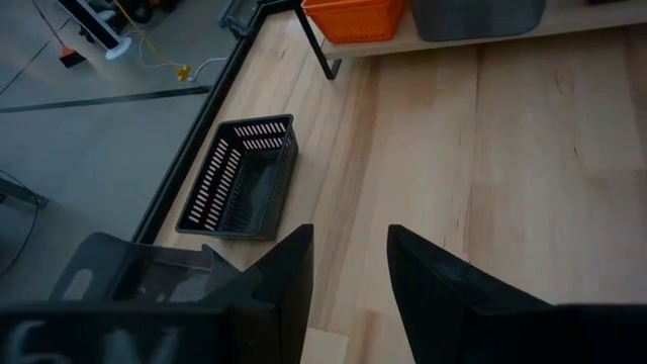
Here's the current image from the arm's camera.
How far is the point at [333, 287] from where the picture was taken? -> Approximately 0.319 m.
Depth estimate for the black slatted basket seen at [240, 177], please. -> Looks like 0.446 m.
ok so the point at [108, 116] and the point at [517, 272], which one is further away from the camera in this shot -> The point at [108, 116] lies farther out.
